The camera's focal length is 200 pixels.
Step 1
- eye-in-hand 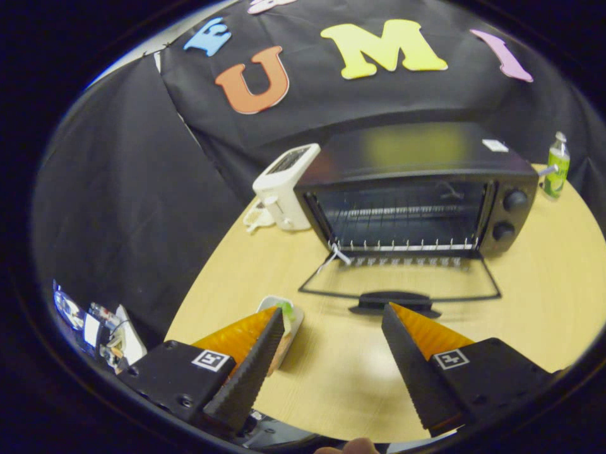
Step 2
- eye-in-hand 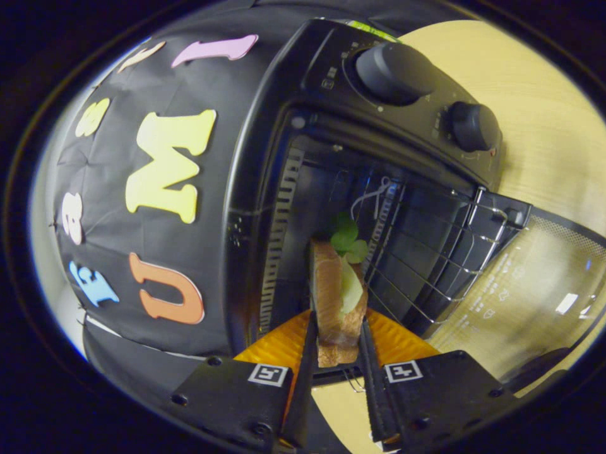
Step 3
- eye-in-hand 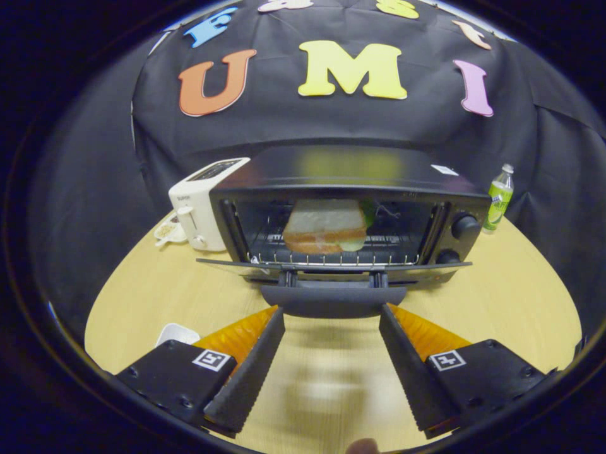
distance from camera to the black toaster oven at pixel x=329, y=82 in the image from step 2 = 2.4 in.
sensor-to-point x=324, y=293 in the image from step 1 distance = 12.3 in.
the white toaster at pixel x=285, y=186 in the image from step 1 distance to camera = 15.5 in.
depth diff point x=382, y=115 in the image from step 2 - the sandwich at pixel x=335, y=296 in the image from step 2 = -1.7 in.
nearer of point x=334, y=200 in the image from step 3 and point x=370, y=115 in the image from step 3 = Point x=334, y=200 in the image from step 3.
